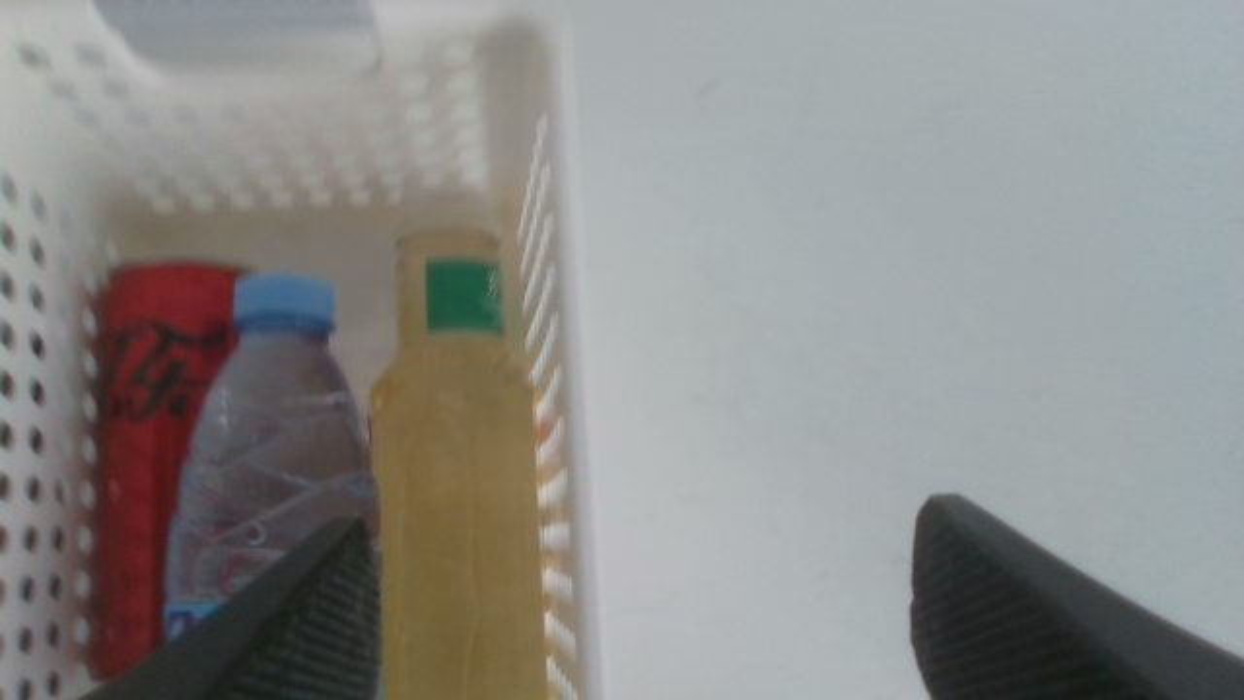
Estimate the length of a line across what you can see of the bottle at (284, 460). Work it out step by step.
Physical size ≈ 5.6 cm
Endpoints: (189, 455), (366, 466)
Size in pixels = √((366 - 189)² + (466 - 455)²) = 177 px
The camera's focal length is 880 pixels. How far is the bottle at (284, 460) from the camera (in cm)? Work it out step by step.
Distance from the camera = focal length × physical size / size in pixels = 880 × 5.6 / 177 = 27.8 cm
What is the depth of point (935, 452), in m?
0.393
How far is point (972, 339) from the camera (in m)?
0.406
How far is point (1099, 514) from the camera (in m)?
0.393
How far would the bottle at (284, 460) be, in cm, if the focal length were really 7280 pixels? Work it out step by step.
Distance from the camera = focal length × physical size / size in pixels = 7280 × 5.6 / 177 = 230.3 cm
